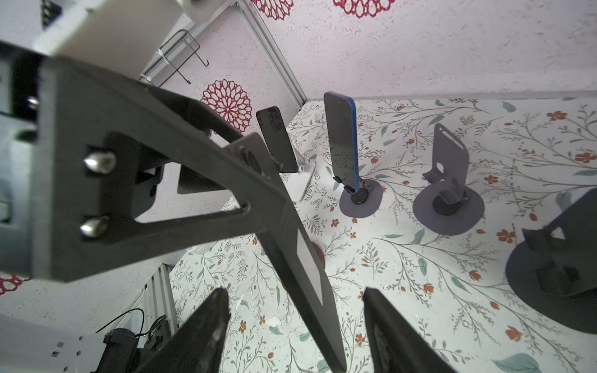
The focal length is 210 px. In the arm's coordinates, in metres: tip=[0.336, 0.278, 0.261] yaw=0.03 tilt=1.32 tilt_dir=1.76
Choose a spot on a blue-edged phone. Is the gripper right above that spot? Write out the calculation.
Blue-edged phone: at (340, 109)
Where the gripper would land: (321, 316)
Offset right in the picture: about 0.035 m
Offset up in the picture: about 0.242 m
Picture right, in the arm's axes = (cos(yaw), sin(yaw)) = (cos(0.03), sin(0.03)) = (1.000, 0.030)
Picture up, in the arm's axes = (-sin(yaw), cos(yaw)) = (-0.030, 1.000)
Move = offset right * picture right + offset up * picture up = 0.035 * (1.000, 0.030) + 0.242 * (-0.030, 1.000) = (0.028, 0.243) m
New position = tip + move = (0.336, 0.278) + (0.028, 0.243) = (0.364, 0.521) m
Length of the move = sqrt(0.028^2 + 0.243^2) = 0.245 m
Lined up (within 0.02 m)? 0.245 >= 0.02, so no
